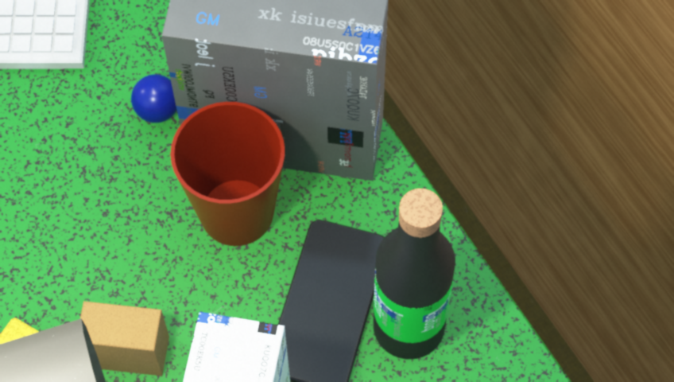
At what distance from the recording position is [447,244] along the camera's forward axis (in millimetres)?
1147

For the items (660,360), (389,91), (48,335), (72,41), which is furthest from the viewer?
(389,91)

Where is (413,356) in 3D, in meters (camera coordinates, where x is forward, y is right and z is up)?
(1.266, 0.063, -0.136)

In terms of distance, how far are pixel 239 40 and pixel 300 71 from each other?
0.054 meters

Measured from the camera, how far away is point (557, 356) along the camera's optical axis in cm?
226.7

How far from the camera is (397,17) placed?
2.235 meters

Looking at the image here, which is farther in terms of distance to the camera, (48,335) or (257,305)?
(257,305)

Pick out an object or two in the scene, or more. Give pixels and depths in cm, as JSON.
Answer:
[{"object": "cup", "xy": [230, 169], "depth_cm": 132.4}]

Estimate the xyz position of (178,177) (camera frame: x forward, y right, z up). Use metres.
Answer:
(1.217, -0.125, 0.011)

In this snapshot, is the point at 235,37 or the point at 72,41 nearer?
the point at 235,37

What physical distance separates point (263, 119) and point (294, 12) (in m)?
0.105

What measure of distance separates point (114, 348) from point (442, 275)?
272mm

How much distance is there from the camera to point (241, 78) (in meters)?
1.214

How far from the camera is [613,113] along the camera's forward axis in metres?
1.727

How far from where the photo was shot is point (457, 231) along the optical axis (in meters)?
1.321

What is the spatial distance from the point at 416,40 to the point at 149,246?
96.9 centimetres

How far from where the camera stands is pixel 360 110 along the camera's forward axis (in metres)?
1.230

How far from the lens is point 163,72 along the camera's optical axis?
1.391 metres
